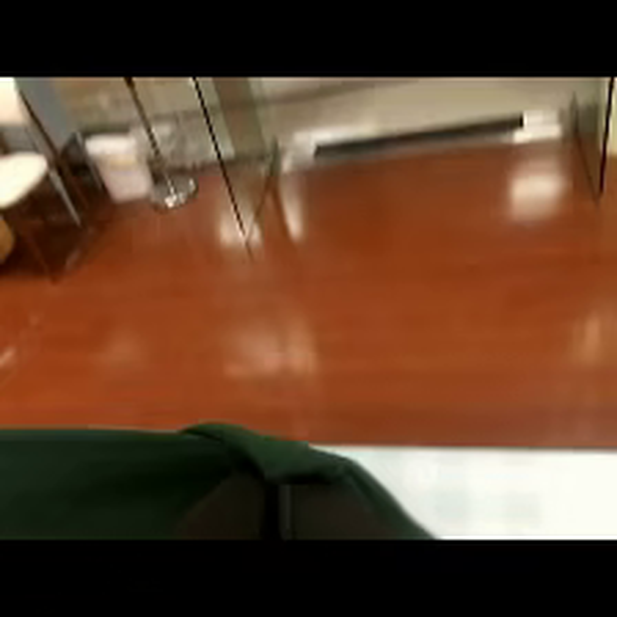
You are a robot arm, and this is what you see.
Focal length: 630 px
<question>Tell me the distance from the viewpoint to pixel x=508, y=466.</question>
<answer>Around 28.5 in.</answer>
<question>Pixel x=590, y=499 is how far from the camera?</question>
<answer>Close to 26.5 in.</answer>
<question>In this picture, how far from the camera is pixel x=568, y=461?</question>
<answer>About 28.0 in.</answer>
